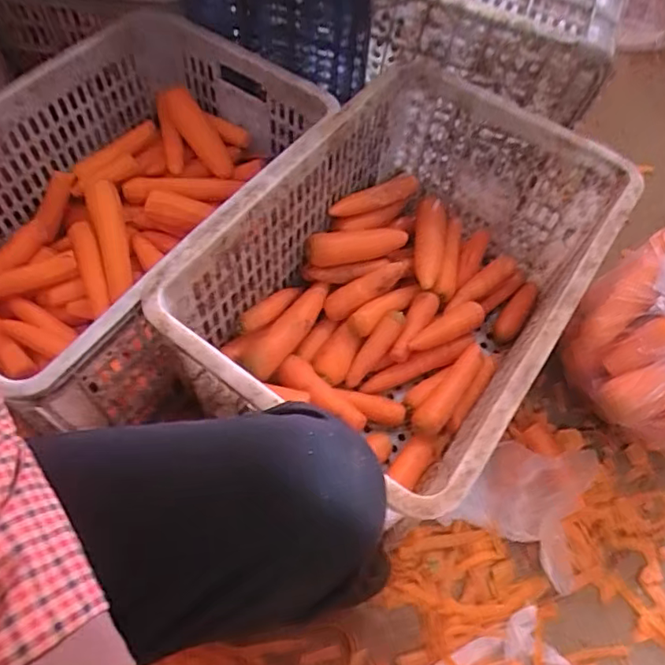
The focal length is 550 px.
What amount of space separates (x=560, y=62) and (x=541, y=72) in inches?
0.95

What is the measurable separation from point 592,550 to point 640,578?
0.210ft

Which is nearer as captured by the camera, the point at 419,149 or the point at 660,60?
the point at 419,149

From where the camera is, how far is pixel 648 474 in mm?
753

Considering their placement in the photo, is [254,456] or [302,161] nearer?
[254,456]

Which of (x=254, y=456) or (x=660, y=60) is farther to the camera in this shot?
(x=660, y=60)

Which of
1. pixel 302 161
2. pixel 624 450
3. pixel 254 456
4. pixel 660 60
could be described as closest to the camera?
pixel 254 456

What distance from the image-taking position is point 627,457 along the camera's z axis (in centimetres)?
76.0

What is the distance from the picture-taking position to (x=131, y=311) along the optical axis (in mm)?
542

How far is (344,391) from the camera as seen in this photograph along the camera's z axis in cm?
73.2

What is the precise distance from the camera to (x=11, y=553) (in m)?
0.268

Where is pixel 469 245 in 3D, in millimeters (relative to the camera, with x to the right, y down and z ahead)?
(209, -133, 829)

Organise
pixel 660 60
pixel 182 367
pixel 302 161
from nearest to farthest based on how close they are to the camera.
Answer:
pixel 302 161, pixel 182 367, pixel 660 60

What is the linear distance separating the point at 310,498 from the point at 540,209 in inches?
24.22

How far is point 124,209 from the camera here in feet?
2.534

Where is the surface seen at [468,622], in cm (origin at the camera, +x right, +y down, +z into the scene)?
(16.1, 34.4, 64.8)

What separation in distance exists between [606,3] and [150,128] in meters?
0.642

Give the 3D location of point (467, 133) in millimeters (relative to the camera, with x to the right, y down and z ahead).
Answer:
(193, -284, 776)

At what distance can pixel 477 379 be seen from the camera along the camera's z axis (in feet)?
2.409

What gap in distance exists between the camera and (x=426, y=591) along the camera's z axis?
66.2 centimetres

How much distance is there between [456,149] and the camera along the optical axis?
0.778 metres

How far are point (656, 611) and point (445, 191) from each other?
61.7 centimetres

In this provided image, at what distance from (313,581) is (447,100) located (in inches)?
25.32
